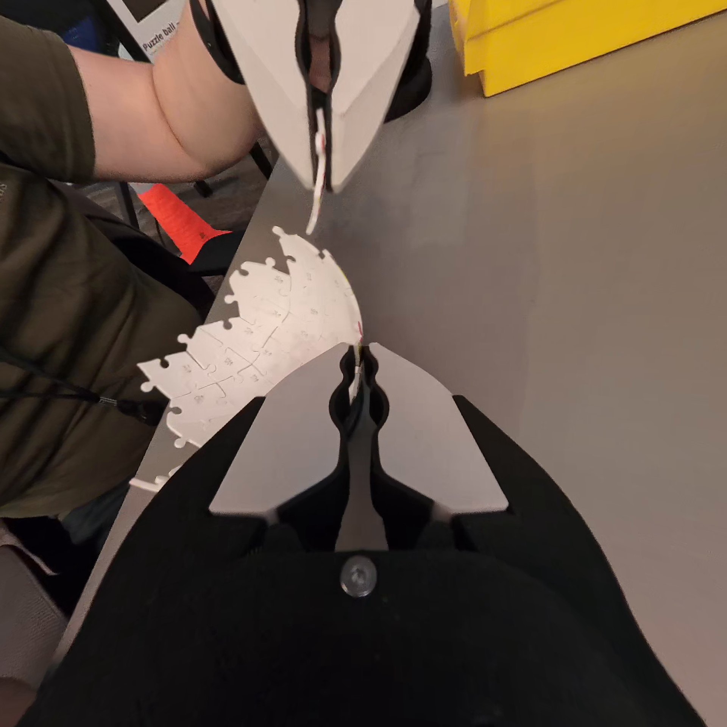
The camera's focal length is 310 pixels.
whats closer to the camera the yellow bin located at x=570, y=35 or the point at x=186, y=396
Of the yellow bin located at x=570, y=35 and the point at x=186, y=396, the lower depth value goes to the point at x=186, y=396.
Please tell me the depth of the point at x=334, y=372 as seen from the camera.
The estimated depth of the point at x=334, y=372 from the camera is 0.107 m.
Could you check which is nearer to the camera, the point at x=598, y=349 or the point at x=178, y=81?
Of the point at x=598, y=349 and the point at x=178, y=81, the one in front from the camera's view is the point at x=598, y=349.
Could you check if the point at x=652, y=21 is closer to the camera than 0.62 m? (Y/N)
Y.
